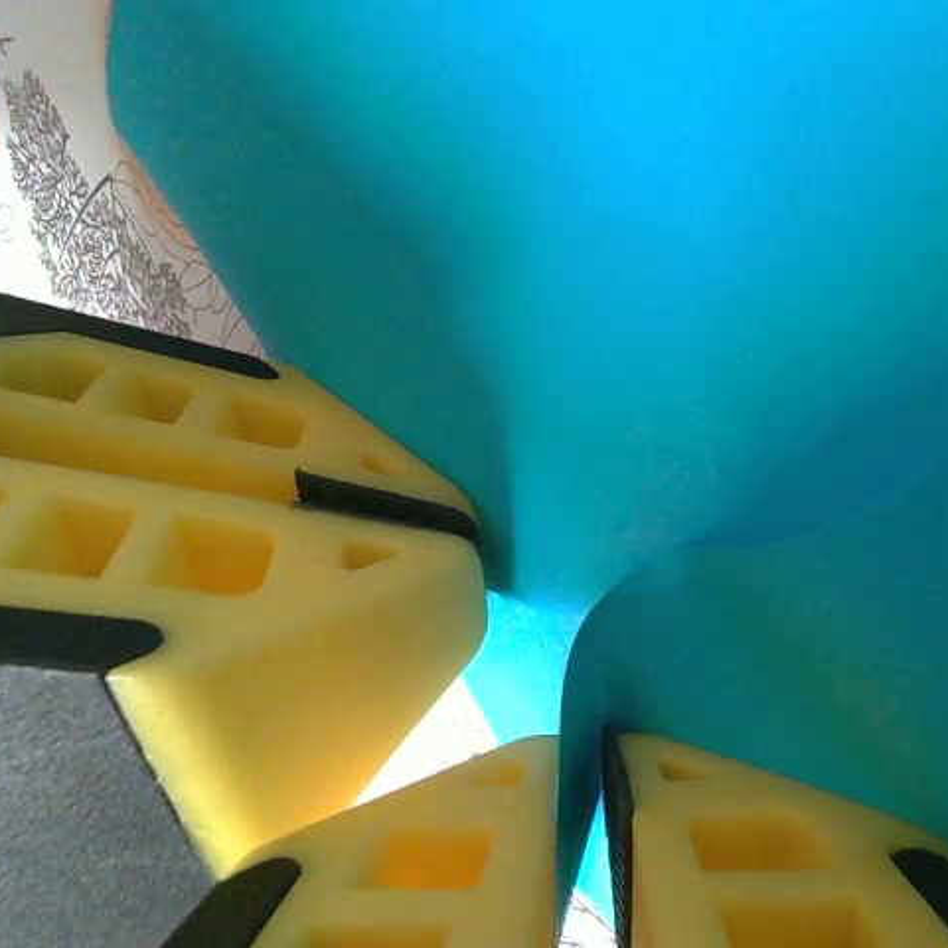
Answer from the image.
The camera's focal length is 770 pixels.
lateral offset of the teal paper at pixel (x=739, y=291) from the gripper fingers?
right: 1.1 cm
